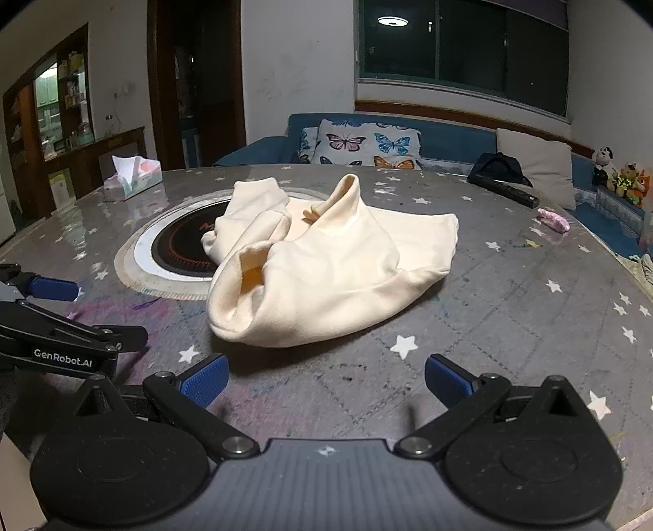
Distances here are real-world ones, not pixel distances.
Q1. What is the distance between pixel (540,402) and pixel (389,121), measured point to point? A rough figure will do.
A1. 193 cm

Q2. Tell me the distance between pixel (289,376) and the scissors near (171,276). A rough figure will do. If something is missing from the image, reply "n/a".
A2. n/a

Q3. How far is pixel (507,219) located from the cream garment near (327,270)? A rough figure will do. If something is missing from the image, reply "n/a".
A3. 36 cm

